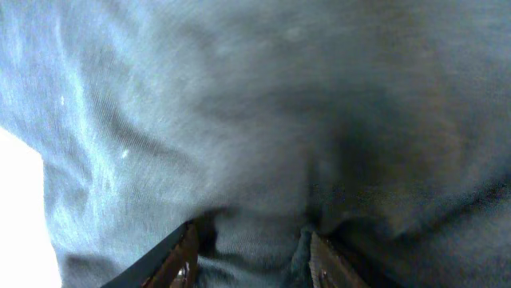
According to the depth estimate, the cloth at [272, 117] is 8.1 centimeters from the camera.
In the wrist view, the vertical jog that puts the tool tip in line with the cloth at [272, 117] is 4.5 centimeters up.
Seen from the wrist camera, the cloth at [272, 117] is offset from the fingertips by 0.6 centimeters to the right.
